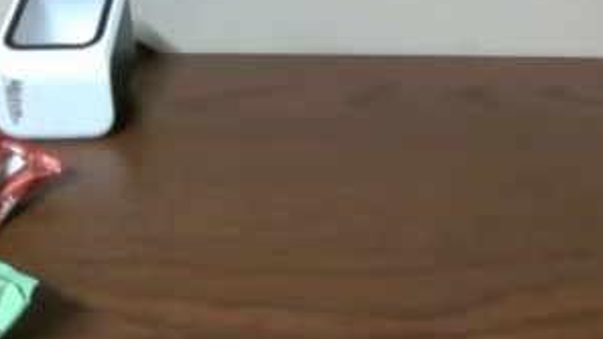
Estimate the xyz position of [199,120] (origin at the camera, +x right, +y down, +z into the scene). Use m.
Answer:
(-0.077, -0.038, 0.508)

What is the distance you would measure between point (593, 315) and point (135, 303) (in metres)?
0.232

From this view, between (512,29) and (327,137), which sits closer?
(327,137)

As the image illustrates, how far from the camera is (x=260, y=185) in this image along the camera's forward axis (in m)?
0.432

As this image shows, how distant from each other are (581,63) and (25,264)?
48.0 cm

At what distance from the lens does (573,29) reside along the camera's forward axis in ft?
1.913

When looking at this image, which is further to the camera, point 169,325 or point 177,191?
point 177,191

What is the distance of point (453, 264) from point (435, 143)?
0.440 feet

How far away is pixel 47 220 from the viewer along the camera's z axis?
0.406 m

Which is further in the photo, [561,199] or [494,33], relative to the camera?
[494,33]

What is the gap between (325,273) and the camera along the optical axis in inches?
14.09

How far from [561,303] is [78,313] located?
9.64 inches

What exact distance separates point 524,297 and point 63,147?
1.083 feet

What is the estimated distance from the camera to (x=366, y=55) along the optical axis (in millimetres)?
610

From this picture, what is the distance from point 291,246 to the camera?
1.239 ft

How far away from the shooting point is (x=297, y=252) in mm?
372

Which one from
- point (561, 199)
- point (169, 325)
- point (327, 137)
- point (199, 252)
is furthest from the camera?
point (327, 137)

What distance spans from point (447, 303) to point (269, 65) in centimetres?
32.0

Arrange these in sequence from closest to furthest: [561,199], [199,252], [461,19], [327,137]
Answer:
[199,252]
[561,199]
[327,137]
[461,19]

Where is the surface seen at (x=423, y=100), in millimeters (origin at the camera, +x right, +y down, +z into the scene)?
(99, -56, 530)

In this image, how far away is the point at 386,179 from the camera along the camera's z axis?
43.2 cm

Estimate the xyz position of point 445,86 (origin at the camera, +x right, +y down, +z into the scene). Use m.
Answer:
(0.122, -0.070, 0.551)

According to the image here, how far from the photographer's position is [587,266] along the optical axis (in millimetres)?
353
